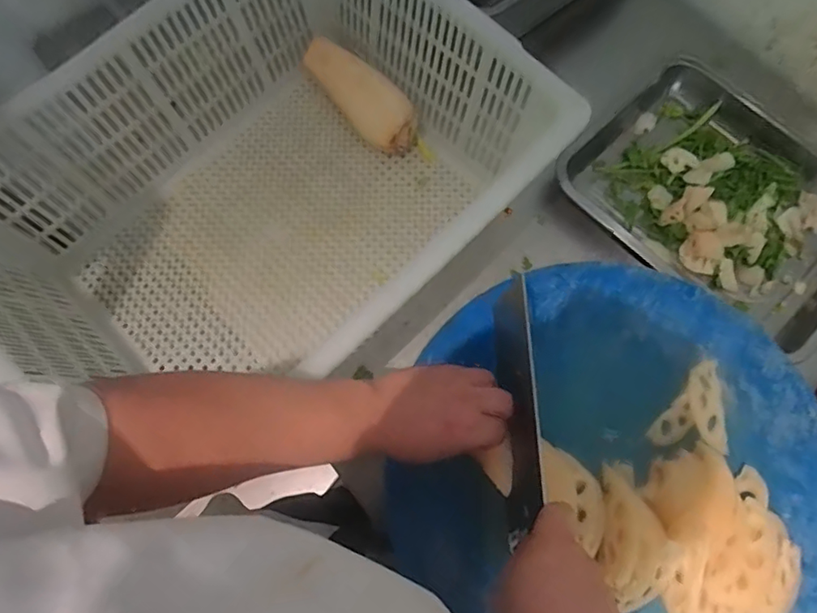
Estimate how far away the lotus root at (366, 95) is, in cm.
67.1
